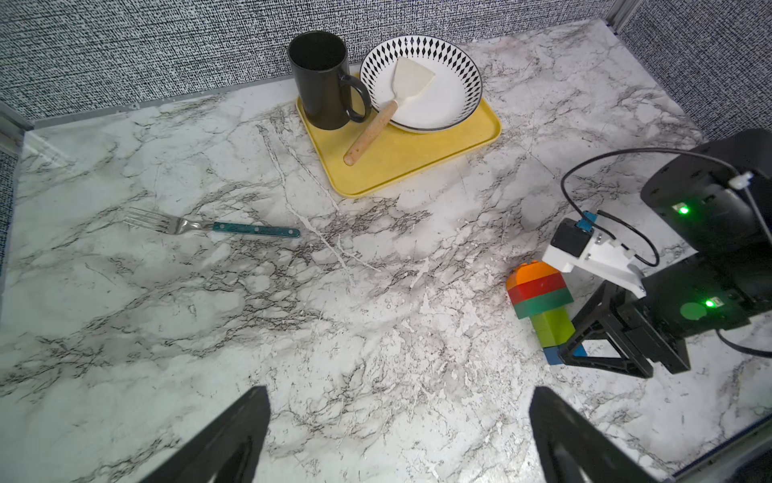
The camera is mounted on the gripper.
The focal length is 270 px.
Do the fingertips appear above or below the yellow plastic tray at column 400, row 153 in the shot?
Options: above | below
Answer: below
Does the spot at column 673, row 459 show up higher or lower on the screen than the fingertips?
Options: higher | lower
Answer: lower
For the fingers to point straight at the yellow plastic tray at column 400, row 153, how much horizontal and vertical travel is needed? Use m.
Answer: 0.010 meters to the right; 0.018 meters up.
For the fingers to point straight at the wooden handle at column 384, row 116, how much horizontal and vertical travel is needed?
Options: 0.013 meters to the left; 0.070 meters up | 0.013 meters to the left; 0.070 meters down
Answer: 0.013 meters to the left; 0.070 meters up
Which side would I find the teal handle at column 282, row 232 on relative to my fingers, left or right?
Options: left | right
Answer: left
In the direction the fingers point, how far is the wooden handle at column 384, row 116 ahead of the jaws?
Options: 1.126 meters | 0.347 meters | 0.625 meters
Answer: 0.347 meters
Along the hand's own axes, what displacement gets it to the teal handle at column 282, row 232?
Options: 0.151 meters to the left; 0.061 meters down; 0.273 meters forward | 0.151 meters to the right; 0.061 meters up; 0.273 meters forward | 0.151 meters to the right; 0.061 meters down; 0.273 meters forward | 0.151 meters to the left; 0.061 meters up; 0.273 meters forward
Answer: 0.151 meters to the left; 0.061 meters down; 0.273 meters forward
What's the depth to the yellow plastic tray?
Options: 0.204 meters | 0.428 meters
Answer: 0.428 meters
